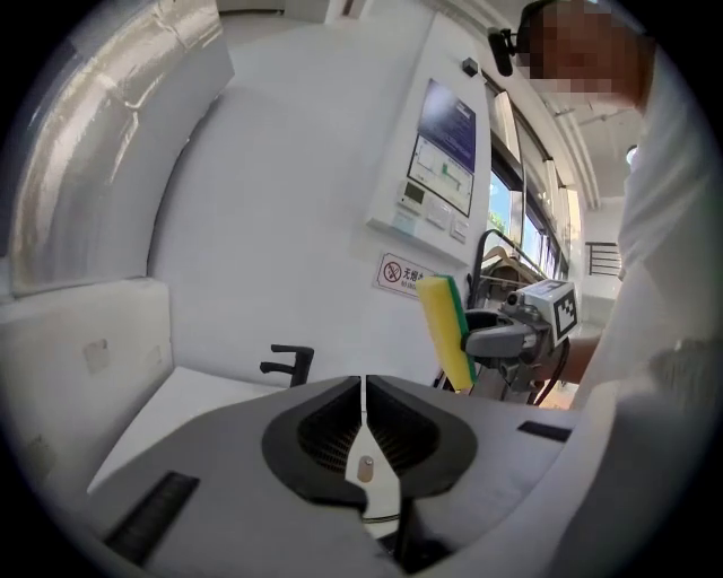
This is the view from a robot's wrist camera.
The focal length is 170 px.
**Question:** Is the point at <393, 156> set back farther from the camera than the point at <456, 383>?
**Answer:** Yes.

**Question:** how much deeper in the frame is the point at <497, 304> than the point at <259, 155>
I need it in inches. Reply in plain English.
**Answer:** In this image, the point at <497, 304> is behind the point at <259, 155> by roughly 12.4 inches.

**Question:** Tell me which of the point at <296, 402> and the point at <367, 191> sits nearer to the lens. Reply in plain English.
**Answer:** Of the point at <296, 402> and the point at <367, 191>, nearest the camera position is the point at <296, 402>.

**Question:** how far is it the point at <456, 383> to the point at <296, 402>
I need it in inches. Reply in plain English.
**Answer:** Taking depth into account, the point at <456, 383> and the point at <296, 402> are 7.2 inches apart.

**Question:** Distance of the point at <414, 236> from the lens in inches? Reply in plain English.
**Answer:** In this image, the depth of the point at <414, 236> is roughly 20.1 inches.

